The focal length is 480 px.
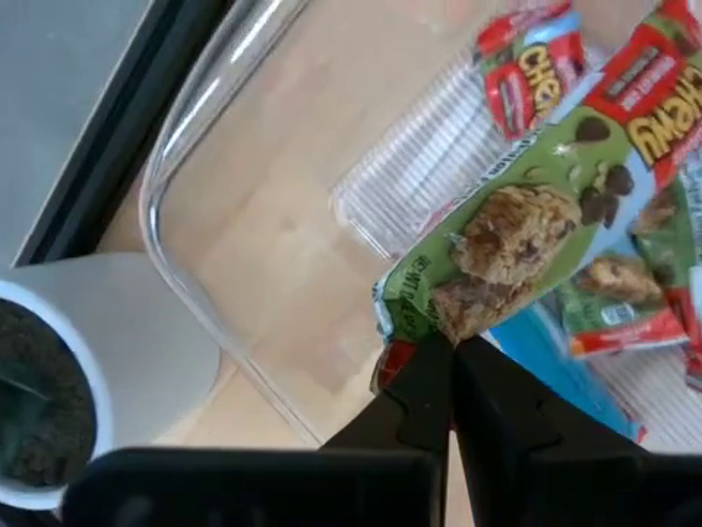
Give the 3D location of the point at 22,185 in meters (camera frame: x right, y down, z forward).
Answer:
(-0.790, -0.189, 1.200)

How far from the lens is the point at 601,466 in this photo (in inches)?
1.54

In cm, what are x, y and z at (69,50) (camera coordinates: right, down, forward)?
(-64.3, -48.8, 113.3)

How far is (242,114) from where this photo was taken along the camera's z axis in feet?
0.761

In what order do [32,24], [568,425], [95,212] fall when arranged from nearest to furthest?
[568,425] → [95,212] → [32,24]

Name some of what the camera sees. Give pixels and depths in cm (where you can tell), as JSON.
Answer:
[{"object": "clear bin", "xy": [252, 293]}, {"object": "green granola bar", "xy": [502, 262], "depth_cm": 10.4}]

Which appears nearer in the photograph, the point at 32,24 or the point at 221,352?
the point at 221,352

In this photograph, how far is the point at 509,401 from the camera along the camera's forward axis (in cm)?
6.8

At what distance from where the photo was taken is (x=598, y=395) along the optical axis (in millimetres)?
193

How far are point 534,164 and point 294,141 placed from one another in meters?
0.142

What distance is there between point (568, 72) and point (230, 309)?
191mm

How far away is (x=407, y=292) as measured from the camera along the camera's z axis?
0.106 metres

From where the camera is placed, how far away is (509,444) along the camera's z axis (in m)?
0.060

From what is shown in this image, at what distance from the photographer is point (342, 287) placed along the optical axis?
0.771 ft

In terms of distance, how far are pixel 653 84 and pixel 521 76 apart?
3.13 inches

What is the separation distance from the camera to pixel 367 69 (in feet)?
0.699

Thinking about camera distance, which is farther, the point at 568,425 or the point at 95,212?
the point at 95,212

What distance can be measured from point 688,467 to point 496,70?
7.47 inches
